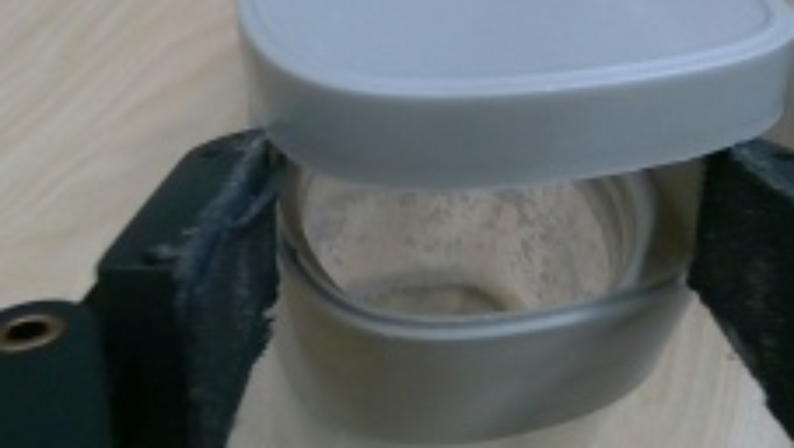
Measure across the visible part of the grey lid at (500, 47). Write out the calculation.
Real size ≈ 6.4 cm
Edges: (243, 47), (788, 47)
Apparent size = 788 − 243 = 545 px
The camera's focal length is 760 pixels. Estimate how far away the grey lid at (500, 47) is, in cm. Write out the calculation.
Distance = focal length × real size ÷ apparent size = 760 × 6.4 ÷ 545 = 8.9 cm
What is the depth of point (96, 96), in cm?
26.6
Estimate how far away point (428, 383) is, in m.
0.089
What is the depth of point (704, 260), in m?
0.096
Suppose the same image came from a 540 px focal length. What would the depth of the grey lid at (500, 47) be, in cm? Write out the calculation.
Distance = focal length × real size ÷ apparent size = 540 × 6.4 ÷ 545 = 6.3 cm
